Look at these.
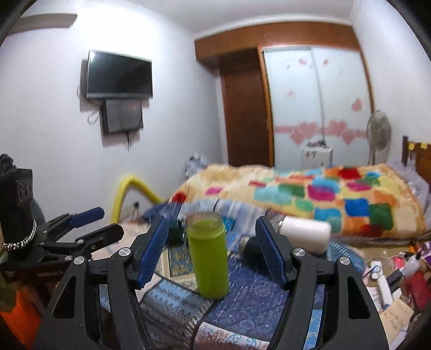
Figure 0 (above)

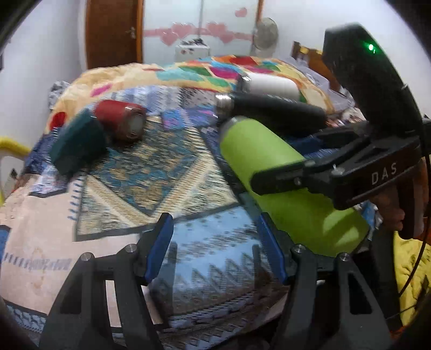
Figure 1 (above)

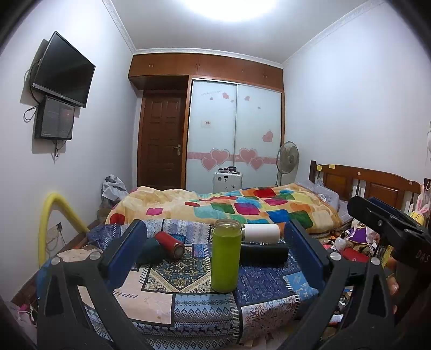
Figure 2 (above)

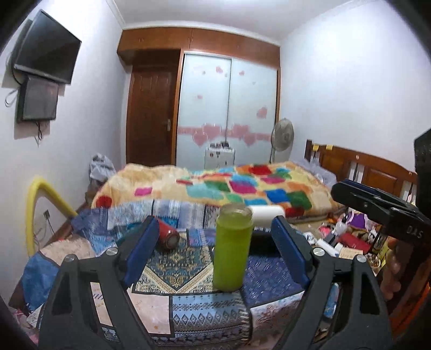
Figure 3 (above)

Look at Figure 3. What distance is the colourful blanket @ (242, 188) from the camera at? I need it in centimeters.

About 97.8 centimetres

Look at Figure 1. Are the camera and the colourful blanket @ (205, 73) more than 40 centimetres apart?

Yes

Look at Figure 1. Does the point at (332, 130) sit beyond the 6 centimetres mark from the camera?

Yes

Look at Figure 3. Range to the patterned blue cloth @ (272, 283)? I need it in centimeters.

About 28.8 centimetres

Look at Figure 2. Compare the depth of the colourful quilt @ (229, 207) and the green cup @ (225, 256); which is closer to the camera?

The green cup

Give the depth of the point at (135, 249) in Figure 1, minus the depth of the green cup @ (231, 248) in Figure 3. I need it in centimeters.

-17.4 centimetres

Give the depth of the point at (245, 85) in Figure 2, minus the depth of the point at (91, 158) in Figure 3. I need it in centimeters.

79.2 centimetres

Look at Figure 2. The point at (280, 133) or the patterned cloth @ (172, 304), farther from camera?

The point at (280, 133)

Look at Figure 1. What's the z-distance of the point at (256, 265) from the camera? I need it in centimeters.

About 11.9 centimetres

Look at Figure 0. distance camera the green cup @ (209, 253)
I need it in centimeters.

About 23.5 centimetres

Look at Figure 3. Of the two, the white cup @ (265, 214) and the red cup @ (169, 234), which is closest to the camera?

The red cup

